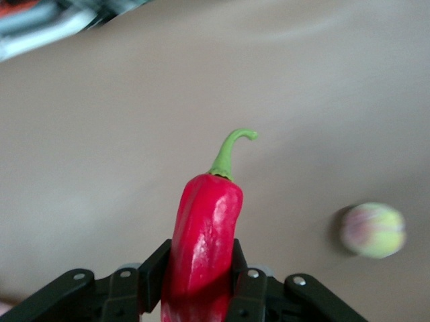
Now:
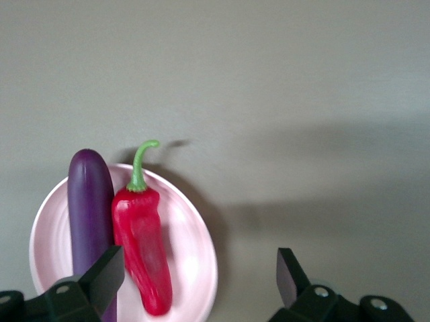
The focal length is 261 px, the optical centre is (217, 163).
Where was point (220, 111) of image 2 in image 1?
[30, 238]
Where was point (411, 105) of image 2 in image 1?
[140, 203]
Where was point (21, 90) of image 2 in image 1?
out of view
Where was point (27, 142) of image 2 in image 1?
out of view
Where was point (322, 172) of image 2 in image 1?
[105, 255]
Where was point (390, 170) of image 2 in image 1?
[142, 241]
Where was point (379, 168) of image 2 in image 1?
[136, 242]
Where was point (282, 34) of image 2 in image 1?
[54, 182]
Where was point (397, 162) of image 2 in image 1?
[144, 235]
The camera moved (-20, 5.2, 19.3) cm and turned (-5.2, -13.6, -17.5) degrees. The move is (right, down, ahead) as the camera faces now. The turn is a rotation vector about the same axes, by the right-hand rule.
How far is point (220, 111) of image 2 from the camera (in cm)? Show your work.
Same point in image 1: (30, 238)
Lens distortion: small
Corrected for the turn = (30, 238) rotated by (5.2, 13.6, 17.5) degrees = (104, 163)
Shift in x = 104 - 220 = -116 px
Pixels from centre = 104 - 217 = -113 px
Depth = (focal length * move right - pixels from centre * move ahead) / shift = (261 * (-20) - (-113) * 19.3) / (-116) = (-5220 - (-2180.9)) / (-116) = -3039.1 / (-116) = 26.2 cm
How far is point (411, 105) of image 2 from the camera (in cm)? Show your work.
Same point in image 1: (140, 203)
Lens distortion: small
Corrected for the turn = (140, 203) rotated by (5.2, 13.6, 17.5) degrees = (199, 164)
Shift in x = 199 - 411 = -212 px
Pixels from centre = 199 - 217 = -18 px
Depth = (focal length * move right - pixels from centre * move ahead) / shift = (261 * (-20) - (-18) * 19.3) / (-212) = (-5220 - (-347.4)) / (-212) = -4872.6 / (-212) = 23.0 cm
